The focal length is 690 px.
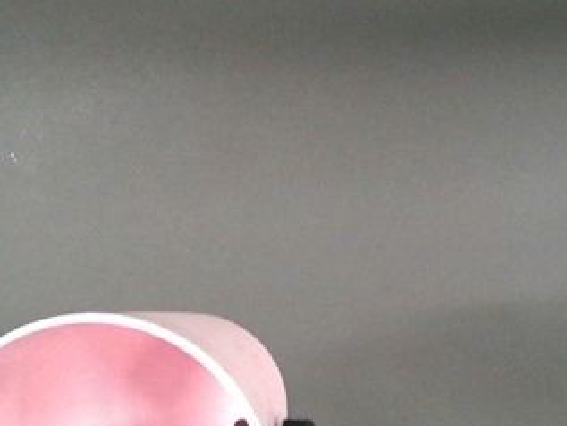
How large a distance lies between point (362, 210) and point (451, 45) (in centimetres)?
11.6

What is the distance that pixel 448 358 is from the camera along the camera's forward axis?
1.432 ft

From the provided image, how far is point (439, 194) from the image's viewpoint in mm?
431

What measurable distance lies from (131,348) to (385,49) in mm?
288

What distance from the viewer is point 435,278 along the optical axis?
434mm

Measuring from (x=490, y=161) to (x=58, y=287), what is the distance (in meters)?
0.289

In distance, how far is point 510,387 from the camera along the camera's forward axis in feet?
1.424

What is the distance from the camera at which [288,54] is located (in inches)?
17.12

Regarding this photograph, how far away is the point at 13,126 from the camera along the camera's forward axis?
45.3 centimetres

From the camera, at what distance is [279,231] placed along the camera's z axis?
0.442 metres

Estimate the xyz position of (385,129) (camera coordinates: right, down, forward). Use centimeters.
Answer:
(6.4, -5.2, 43.2)

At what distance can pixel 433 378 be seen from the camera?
0.438 m

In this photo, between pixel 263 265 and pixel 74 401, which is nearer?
pixel 74 401

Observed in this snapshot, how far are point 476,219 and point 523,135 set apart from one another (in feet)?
0.194

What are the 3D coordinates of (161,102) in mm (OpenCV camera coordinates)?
(-77, -70, 444)

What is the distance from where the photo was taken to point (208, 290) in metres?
0.448

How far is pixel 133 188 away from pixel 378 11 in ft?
0.625

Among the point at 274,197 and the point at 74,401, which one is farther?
the point at 274,197

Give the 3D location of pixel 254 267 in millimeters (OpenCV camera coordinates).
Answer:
(-18, 35, 444)

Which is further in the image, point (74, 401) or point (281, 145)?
point (281, 145)

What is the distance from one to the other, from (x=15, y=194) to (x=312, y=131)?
0.648 feet
